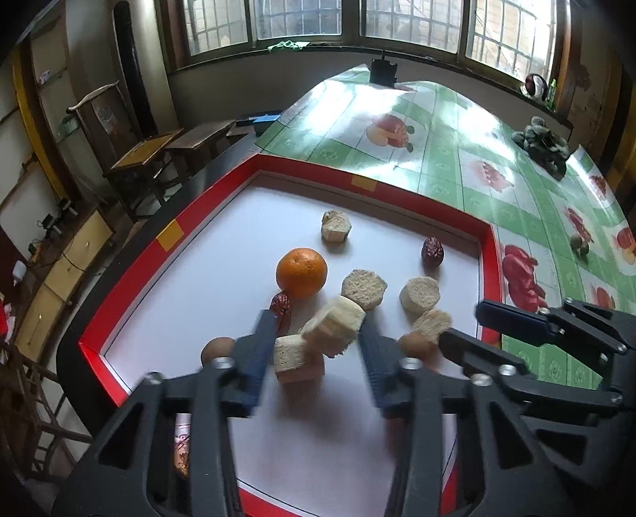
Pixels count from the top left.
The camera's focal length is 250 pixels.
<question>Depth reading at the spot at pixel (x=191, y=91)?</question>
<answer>I'd say 130.8 centimetres.</answer>
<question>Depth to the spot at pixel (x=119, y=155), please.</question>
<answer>The camera is 107.9 centimetres from the spot at pixel (x=119, y=155).</answer>
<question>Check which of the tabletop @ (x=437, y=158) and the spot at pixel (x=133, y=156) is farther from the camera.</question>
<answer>I think the spot at pixel (x=133, y=156).</answer>
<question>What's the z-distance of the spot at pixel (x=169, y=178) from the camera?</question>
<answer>Maybe 144.2 centimetres.</answer>
